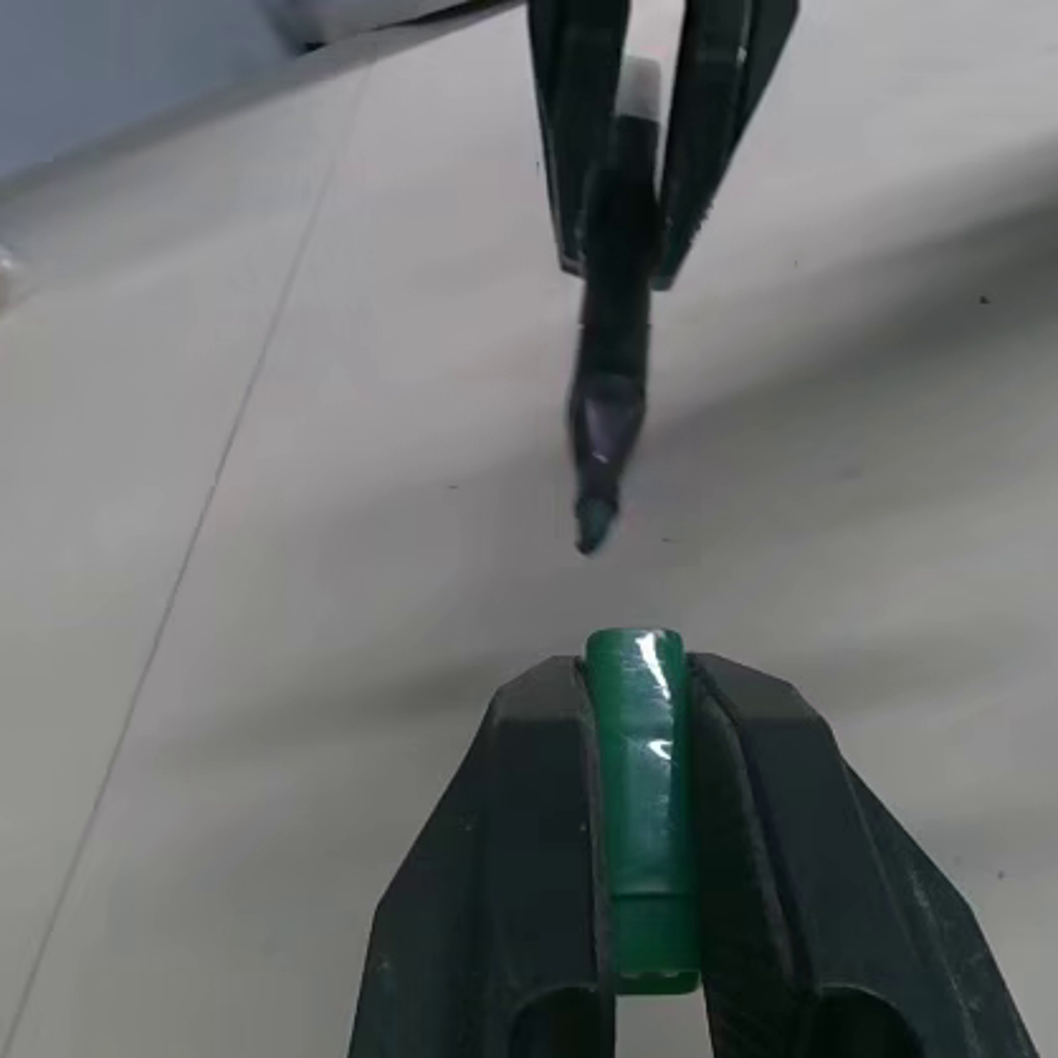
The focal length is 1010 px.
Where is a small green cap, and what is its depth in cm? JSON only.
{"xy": [641, 788], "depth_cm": 8.7}
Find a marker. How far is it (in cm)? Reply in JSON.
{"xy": [608, 330], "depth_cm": 13.2}
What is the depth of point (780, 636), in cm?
21.7
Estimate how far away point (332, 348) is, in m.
0.389
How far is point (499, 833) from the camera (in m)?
0.070
